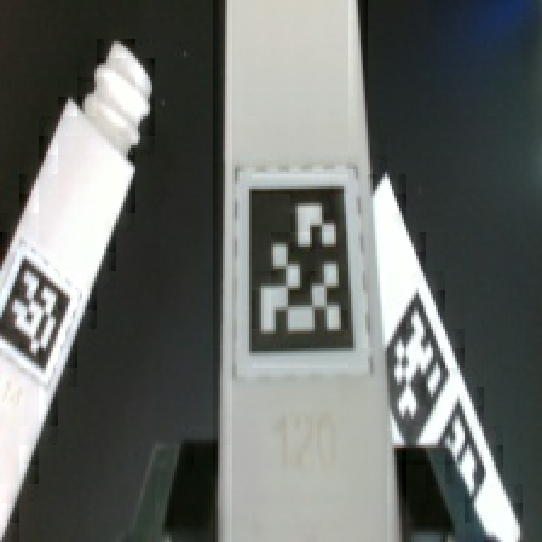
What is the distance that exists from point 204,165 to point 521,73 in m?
0.269

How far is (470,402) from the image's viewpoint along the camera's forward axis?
292 millimetres

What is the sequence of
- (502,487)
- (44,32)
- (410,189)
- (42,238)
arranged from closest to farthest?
(42,238) < (44,32) < (410,189) < (502,487)

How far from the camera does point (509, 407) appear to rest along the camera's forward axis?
0.309 metres

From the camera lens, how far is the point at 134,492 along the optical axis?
0.655 feet

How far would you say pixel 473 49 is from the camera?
293 mm

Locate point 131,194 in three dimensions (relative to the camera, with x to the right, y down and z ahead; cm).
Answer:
(-7.4, -2.1, 19.9)

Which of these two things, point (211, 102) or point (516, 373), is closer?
point (211, 102)

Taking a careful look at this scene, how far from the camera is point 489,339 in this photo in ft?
0.984

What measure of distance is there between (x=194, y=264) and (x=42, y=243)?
0.074 metres

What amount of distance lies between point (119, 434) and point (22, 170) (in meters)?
0.085

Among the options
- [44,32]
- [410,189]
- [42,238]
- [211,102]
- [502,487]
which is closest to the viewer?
[42,238]

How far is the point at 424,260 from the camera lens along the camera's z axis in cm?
27.4

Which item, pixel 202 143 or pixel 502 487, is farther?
pixel 502 487

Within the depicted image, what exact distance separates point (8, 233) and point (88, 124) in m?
0.052

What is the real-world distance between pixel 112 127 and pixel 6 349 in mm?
67

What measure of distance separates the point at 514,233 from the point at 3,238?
34.7 centimetres

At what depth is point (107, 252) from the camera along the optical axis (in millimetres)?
195

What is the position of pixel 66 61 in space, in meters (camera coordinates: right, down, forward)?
(-0.102, -0.056, 0.187)

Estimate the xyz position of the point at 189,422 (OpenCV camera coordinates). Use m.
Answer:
(-0.047, 0.048, 0.211)

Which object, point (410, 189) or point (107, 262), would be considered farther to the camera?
point (410, 189)

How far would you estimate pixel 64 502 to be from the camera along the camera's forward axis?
0.616 ft

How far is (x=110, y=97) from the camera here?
0.566 ft
